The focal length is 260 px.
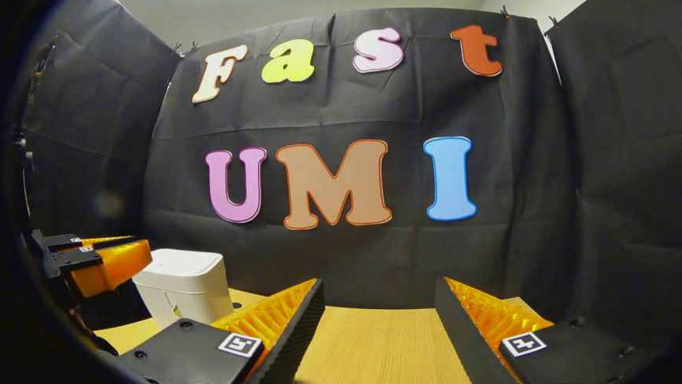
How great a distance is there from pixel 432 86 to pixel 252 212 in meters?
0.761

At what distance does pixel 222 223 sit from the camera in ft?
2.812

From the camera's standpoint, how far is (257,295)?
84.9 cm

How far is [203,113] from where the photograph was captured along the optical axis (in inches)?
36.48

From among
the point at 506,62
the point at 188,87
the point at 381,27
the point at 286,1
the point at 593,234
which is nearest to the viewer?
the point at 593,234

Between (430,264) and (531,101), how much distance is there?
0.719m

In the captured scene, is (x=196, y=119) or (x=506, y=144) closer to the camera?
(x=506, y=144)

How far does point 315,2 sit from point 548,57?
1.804 metres

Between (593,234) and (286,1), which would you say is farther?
(286,1)

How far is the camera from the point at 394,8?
819 millimetres

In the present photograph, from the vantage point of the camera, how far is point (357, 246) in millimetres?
755

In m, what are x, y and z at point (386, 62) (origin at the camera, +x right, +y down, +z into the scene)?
(0.146, -0.513, 0.785)

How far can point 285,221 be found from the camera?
2.635 feet

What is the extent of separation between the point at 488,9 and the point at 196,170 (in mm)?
2260

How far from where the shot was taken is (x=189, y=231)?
0.875 m

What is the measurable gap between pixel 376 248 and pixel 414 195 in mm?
212

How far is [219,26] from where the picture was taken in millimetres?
1722

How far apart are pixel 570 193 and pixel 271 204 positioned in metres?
1.012

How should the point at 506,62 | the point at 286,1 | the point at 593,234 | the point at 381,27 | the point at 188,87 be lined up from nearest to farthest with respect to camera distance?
the point at 593,234 → the point at 506,62 → the point at 381,27 → the point at 188,87 → the point at 286,1

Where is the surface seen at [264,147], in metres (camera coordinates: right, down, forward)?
(-0.263, -0.169, 0.843)

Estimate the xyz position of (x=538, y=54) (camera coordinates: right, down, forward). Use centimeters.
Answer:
(75.5, -63.1, 65.1)

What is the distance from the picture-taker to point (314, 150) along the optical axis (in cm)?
78.8

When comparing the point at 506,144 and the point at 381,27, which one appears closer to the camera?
the point at 506,144
